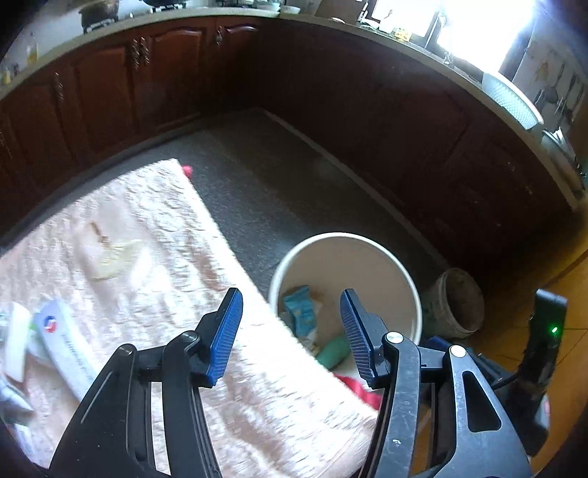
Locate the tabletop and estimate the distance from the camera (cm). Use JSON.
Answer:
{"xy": [154, 235], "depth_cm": 22.7}

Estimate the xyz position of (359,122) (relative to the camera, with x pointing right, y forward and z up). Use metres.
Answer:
(0.331, 0.954, 0.574)

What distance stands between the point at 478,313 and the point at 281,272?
868mm

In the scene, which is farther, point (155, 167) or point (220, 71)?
point (220, 71)

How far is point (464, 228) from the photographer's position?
78.8cm

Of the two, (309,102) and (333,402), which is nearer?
(333,402)

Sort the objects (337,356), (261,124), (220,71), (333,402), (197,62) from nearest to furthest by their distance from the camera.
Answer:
(333,402), (337,356), (197,62), (220,71), (261,124)

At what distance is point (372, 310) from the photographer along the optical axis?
0.45m

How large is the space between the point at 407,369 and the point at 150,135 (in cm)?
139.3

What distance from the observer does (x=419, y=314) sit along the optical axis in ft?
1.10

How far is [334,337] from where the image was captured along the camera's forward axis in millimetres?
509

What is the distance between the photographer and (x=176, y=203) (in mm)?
254

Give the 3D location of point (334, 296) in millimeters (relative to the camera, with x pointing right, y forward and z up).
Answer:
(108, 533, -132)

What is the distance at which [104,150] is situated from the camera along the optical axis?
2.693 ft

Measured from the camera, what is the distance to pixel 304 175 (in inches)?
44.90

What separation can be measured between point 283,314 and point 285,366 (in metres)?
0.32

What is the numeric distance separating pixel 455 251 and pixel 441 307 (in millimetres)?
417

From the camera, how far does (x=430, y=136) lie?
2.384ft
